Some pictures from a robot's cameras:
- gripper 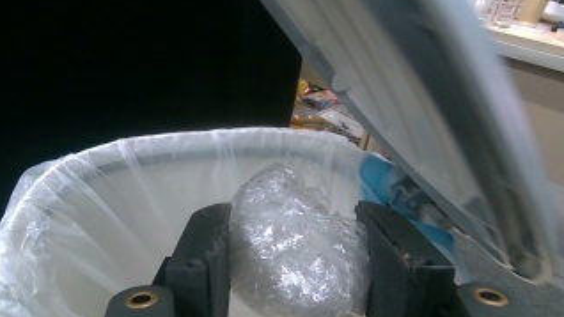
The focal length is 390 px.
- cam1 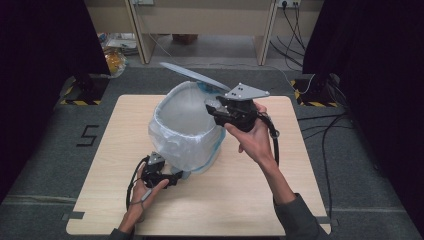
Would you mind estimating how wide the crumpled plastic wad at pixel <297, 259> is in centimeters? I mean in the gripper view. 4.3 cm
